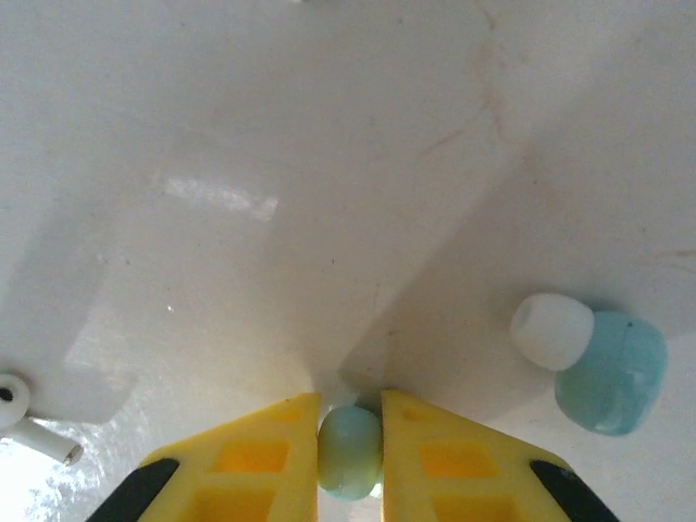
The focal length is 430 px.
Work out how far the spot at (x=356, y=359) is from the camera's viewpoint. (Unit: cm)

8.6

Work out how far the spot at (x=413, y=132) is from the camera's viewpoint. (Unit: cm)

6.0

Work out how far the spot at (x=134, y=116) is from the camera's viewpoint. (Unit: cm)

6.4

Work out how far the spot at (x=81, y=124) is from the camera's viewpoint. (Unit: cm)

6.6

Work out how far the spot at (x=95, y=327) is from the camera's viewpoint. (Unit: cm)

9.1

Work out how far the spot at (x=360, y=468) is from the camera's viewpoint. (Unit: cm)

8.3

What distance separates the spot at (x=399, y=153) from the camera? (Unit: cm)

6.2

